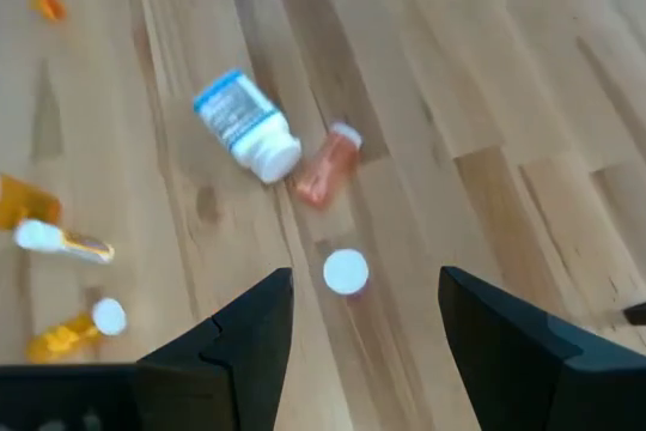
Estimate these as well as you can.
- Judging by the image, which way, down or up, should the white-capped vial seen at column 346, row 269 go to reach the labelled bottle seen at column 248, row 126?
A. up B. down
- A.
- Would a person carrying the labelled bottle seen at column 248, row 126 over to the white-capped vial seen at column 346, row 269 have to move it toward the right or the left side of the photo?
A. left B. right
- B.
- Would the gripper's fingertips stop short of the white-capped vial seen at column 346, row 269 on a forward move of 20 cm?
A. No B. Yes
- A.
